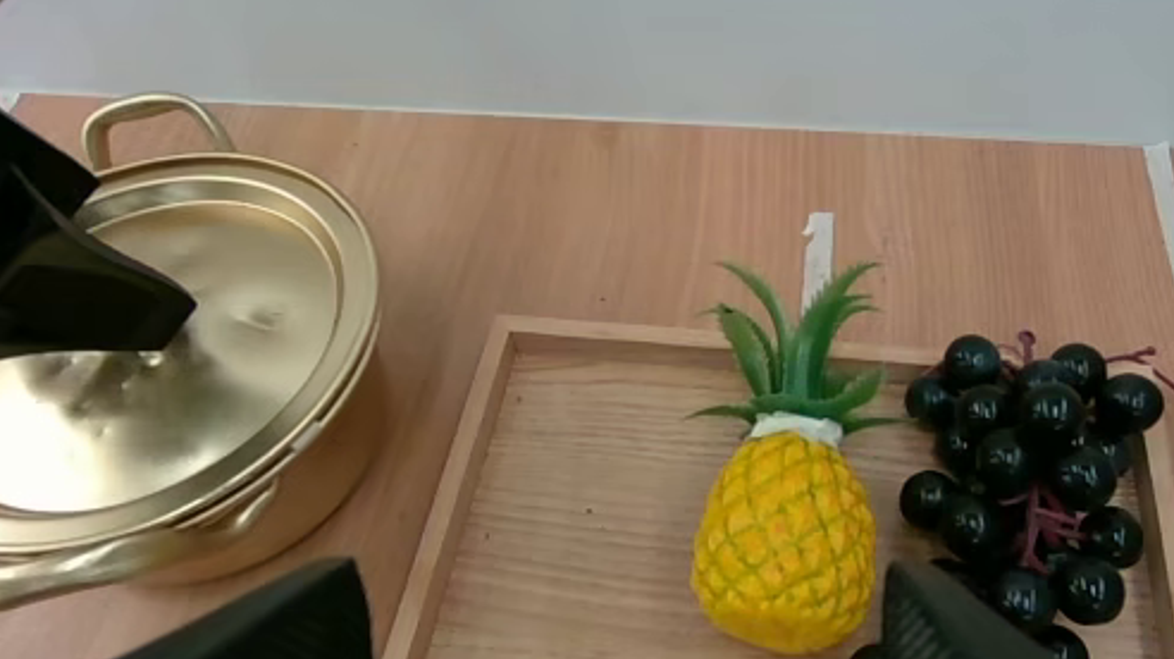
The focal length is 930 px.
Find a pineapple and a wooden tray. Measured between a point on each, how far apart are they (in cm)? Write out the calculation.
Pineapple: at (783, 567), depth ≈ 26.7 cm
Wooden tray: at (550, 629), depth ≈ 31.5 cm
Offset across the image ≈ 8.4 cm
Depth offset = 31.5 - 26.7 = 4.8 cm
Distance = √(offset across the image² + depth offset²) = √(8.4² + 4.8²) = 9.7 cm
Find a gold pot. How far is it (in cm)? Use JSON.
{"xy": [175, 466], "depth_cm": 28.4}
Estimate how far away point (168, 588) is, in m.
0.335
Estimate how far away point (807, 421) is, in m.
0.305
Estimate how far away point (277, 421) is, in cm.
29.2
